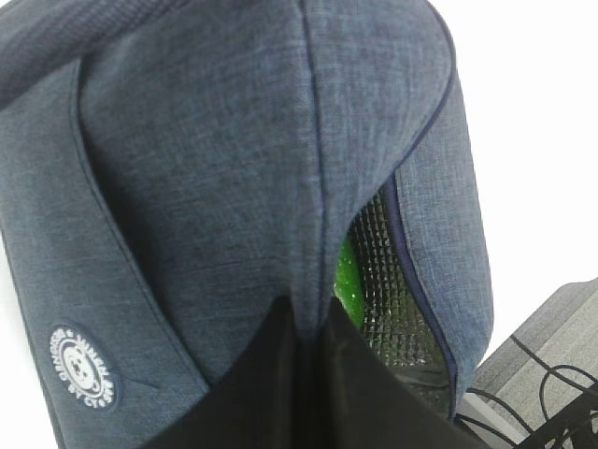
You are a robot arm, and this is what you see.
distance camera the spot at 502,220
About 44.1 centimetres
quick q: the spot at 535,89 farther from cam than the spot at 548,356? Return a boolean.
False
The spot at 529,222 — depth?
About 45.3 centimetres
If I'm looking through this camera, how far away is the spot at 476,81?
About 42.6 centimetres
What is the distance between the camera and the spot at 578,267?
About 47.5 centimetres
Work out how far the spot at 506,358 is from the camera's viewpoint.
About 135.6 centimetres
